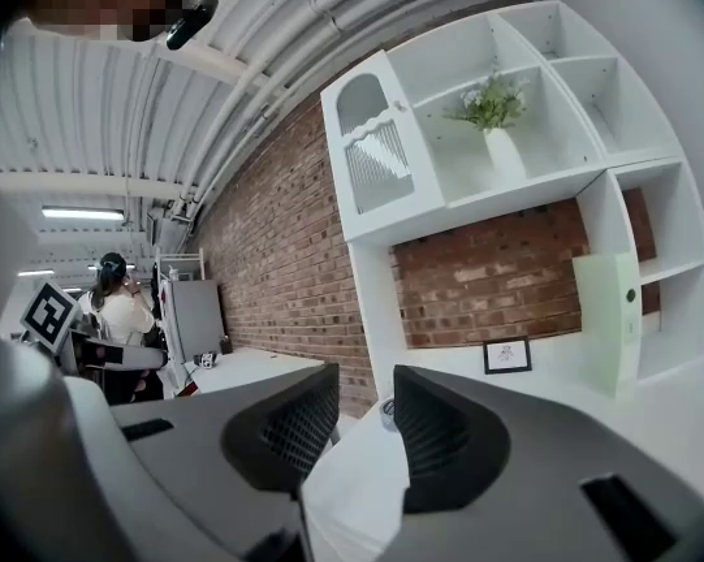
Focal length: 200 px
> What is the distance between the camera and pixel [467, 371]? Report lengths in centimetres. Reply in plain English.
Looks like 61.1 cm.
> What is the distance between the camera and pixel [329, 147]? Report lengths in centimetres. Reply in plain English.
Looks like 60.1 cm.
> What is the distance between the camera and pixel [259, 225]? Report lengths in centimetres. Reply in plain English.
Looks like 153.7 cm.
